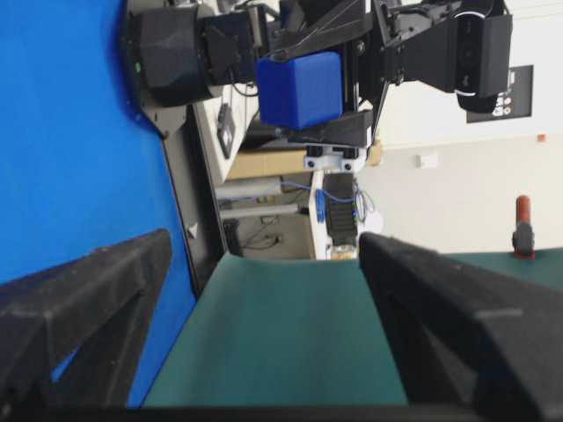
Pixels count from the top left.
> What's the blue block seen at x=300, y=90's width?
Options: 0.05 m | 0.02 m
0.05 m
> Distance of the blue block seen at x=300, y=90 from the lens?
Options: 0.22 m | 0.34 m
0.34 m
